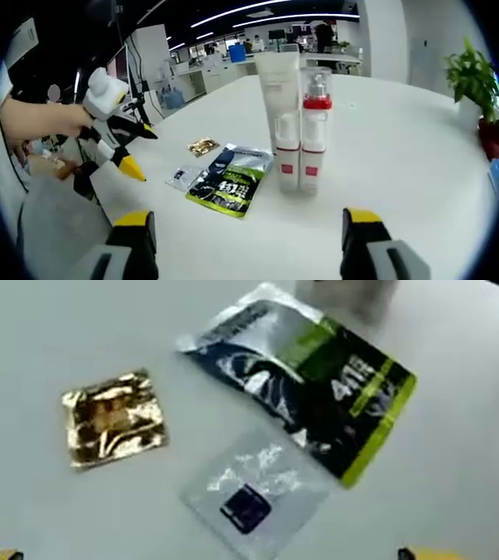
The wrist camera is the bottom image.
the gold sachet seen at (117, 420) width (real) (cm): 7
